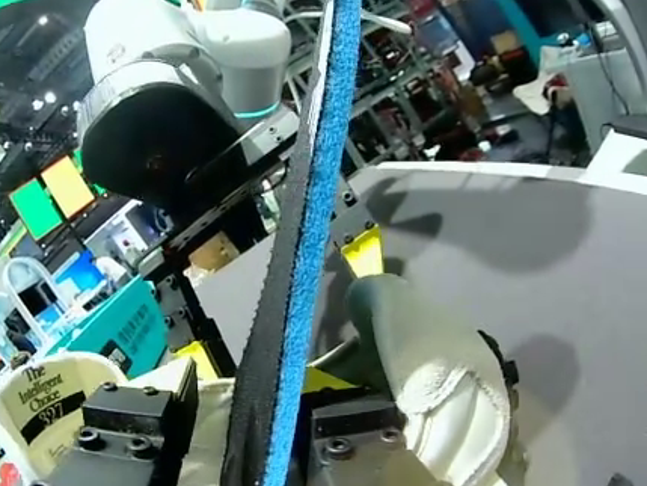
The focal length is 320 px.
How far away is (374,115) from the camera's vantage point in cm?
221.7

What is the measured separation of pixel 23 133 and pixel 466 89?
7.833 metres

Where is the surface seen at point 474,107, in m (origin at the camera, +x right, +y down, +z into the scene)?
(1.480, -1.220, 2.576)

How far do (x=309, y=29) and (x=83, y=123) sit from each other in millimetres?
2358

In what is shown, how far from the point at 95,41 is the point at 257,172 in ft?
0.647

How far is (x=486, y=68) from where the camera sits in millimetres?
3502

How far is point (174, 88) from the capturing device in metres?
0.111

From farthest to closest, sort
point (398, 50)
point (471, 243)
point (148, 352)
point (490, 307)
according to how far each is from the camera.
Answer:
point (398, 50) > point (148, 352) > point (471, 243) > point (490, 307)

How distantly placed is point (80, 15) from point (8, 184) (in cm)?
460.2

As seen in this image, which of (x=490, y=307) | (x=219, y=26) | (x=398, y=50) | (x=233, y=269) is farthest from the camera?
(x=398, y=50)

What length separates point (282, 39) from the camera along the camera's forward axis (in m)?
0.275

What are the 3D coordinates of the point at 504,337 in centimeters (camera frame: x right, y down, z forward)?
(12.6, 6.1, 18.4)

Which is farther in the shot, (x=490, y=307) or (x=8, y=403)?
(x=490, y=307)

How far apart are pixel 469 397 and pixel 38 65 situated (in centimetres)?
655.5

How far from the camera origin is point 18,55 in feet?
8.634

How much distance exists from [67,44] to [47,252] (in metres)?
4.690

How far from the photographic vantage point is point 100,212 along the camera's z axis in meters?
5.775

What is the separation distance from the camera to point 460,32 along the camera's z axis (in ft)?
12.832

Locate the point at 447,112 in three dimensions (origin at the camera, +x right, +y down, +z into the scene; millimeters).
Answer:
(1026, -1001, 2257)

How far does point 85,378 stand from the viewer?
0.338ft

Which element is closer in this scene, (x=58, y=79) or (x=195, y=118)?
(x=195, y=118)

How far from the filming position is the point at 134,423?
0.061 meters

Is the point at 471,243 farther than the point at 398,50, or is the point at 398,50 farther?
the point at 398,50
